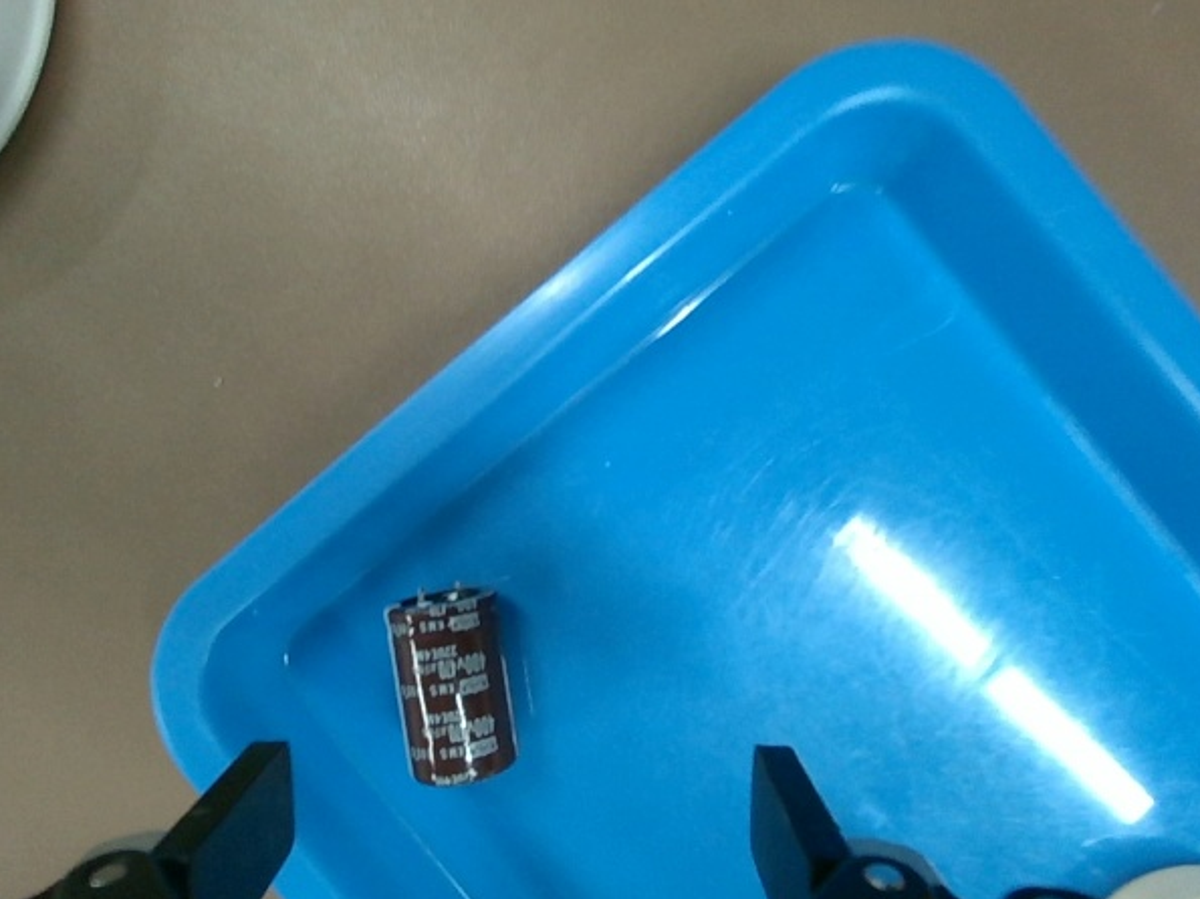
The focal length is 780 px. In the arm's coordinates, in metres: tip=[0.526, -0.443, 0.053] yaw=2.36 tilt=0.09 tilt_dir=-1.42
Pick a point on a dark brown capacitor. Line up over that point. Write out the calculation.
Dark brown capacitor: at (450, 670)
Spot straight below the gripper: (550, 704)
Error right in the image ~ -0.023 m
Error up in the image ~ 0.017 m
Image right, in the arm's axes = (cos(yaw), sin(yaw)) = (cos(2.36), sin(2.36)) = (-0.710, 0.704)
Image up, in the arm's axes = (-sin(yaw), cos(yaw)) = (-0.704, -0.710)
Move = error right * image right + error up * image up = -0.023 * (-0.710, 0.704) + 0.017 * (-0.704, -0.710) = (0.004, -0.028) m
Goal = tip + move = (0.526, -0.443) + (0.004, -0.028) = (0.530, -0.471) m
Length of the move = sqrt(0.004**2 + (-0.028)**2) = 0.028 m
Lined up to begin with (within 0.02 m)? 0.028 >= 0.02, so no
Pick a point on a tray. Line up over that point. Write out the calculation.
Tray: at (827, 468)
Spot straight below the gripper: (550, 704)
Error right in the image ~ 0.077 m
Error up in the image ~ 0.066 m
Image right, in the arm's axes = (cos(yaw), sin(yaw)) = (cos(2.36), sin(2.36)) = (-0.710, 0.704)
Image up, in the arm's axes = (-sin(yaw), cos(yaw)) = (-0.704, -0.710)
Move = error right * image right + error up * image up = 0.077 * (-0.710, 0.704) + 0.066 * (-0.704, -0.710) = (-0.101, 0.007) m
Goal = tip + move = (0.526, -0.443) + (-0.101, 0.007) = (0.425, -0.436) m
Length of the move = sqrt((-0.101)**2 + 0.007**2) = 0.101 m
Lined up to begin with (within 0.02 m)? 0.101 >= 0.02, so no
